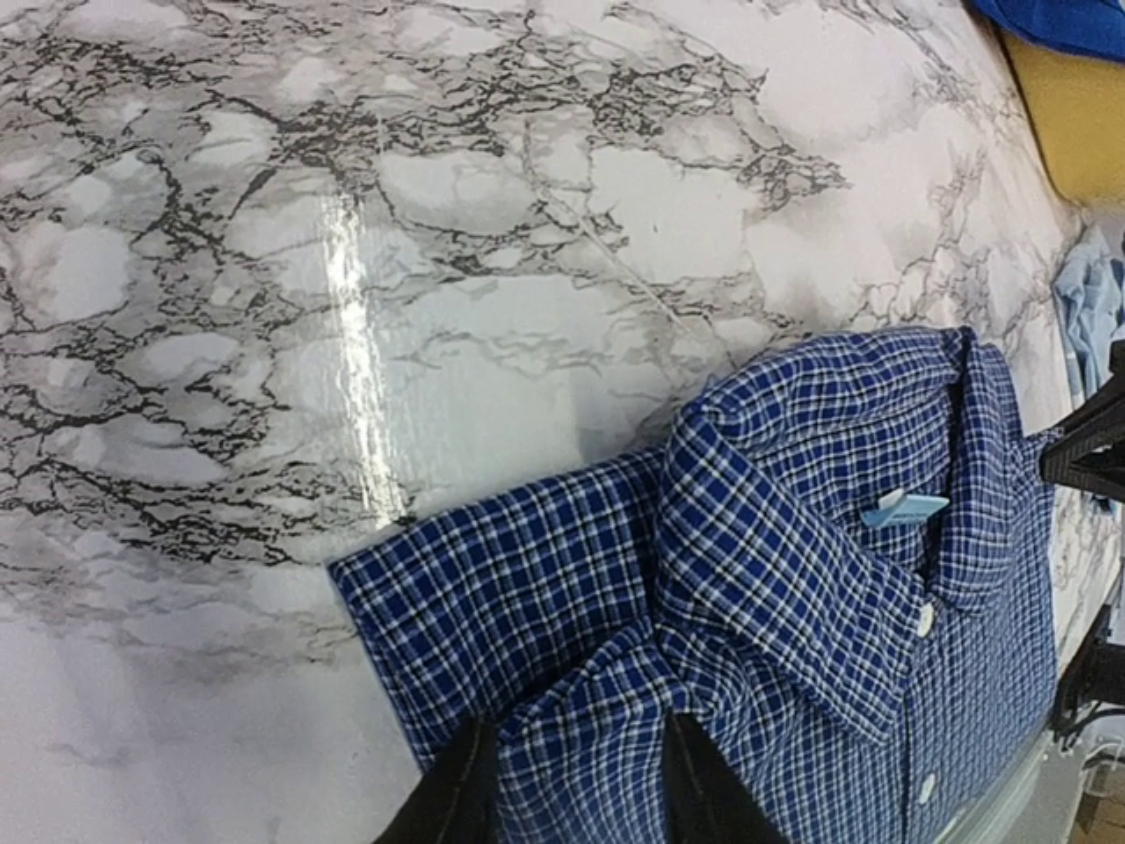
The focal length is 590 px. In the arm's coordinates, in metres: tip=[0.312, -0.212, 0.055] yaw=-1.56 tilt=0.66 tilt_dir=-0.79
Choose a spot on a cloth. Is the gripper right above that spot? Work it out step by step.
Cloth: at (865, 669)
Where the gripper would land: (516, 688)
Offset right in the picture ≈ 0.098 m
Offset up in the picture ≈ -0.015 m (measured in the arm's xy plane; from this camera angle, the point appears above the landing spot)
Picture right, in the arm's axes = (cos(yaw), sin(yaw)) = (cos(-1.56), sin(-1.56)) = (0.011, -1.000)
Picture up, in the arm's axes = (-sin(yaw), cos(yaw)) = (1.000, 0.011)
Move = offset right * picture right + offset up * picture up = 0.098 * (0.011, -1.000) + (-0.015) * (1.000, 0.011) = (-0.014, -0.098) m
Target = tip + move = (0.312, -0.212) + (-0.014, -0.098) = (0.298, -0.310) m
Length of the move = sqrt((-0.014)^2 + (-0.098)^2) = 0.099 m
Lined up (within 0.02 m)? 0.099 >= 0.02, so no
